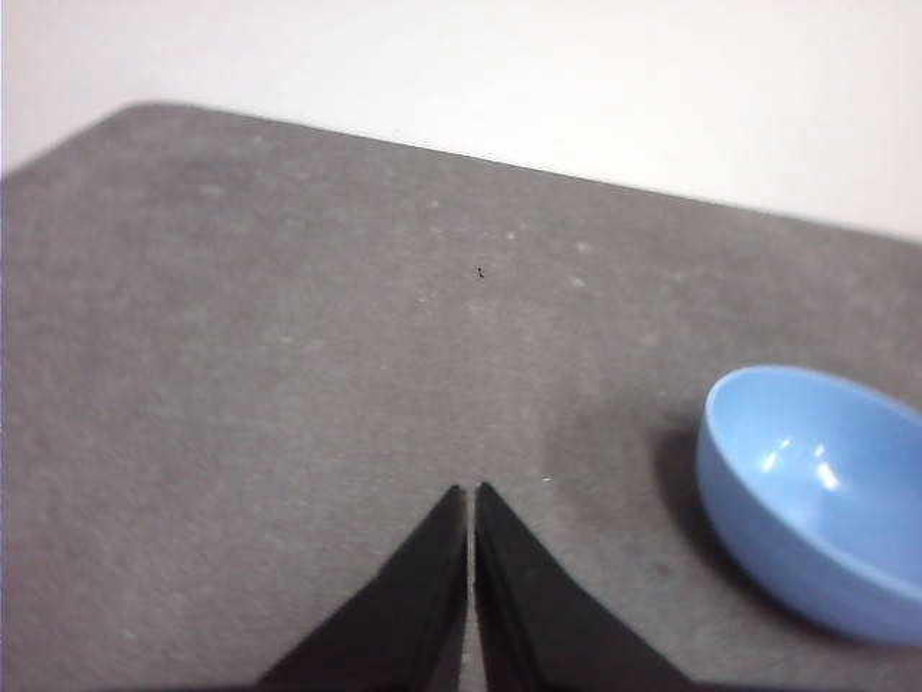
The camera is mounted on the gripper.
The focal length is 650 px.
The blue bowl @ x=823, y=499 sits 10.4 inches from the gripper's fingertips.
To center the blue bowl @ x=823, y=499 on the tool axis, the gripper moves 6.7 inches right and 4.3 inches down.
